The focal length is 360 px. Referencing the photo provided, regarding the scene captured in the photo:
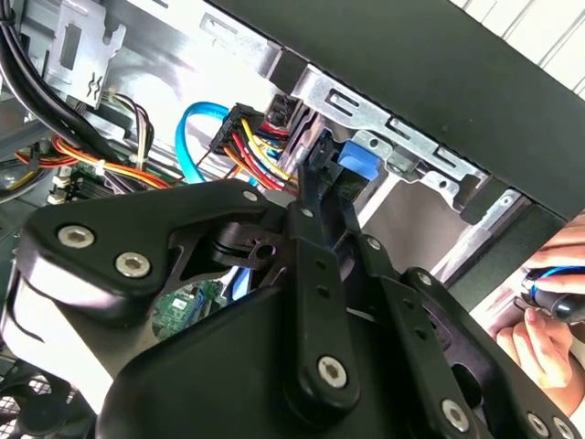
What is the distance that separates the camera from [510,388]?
0.280 ft

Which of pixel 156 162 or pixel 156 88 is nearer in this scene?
pixel 156 88

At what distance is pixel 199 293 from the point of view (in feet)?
1.179

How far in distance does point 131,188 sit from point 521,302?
39.3 centimetres

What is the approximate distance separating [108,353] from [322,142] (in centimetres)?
11.6

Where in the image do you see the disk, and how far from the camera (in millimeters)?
(356, 164), 145 millimeters

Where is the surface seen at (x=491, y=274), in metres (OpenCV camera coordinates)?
(0.087, 0.025, 0.157)

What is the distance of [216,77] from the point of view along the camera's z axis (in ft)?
0.921

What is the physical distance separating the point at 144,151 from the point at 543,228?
0.231m

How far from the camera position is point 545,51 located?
0.271 meters

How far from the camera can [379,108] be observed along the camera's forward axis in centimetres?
12.6

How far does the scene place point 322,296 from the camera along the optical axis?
0.083 m

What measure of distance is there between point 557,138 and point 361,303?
93 millimetres

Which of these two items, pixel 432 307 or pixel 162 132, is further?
pixel 162 132

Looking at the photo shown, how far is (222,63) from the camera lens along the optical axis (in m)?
0.276

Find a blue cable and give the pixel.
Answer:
(181,142)

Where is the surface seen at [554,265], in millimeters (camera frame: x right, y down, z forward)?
(246, 45, 335)

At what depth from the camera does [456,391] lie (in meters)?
0.072

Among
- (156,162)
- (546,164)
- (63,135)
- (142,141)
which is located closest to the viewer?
(546,164)
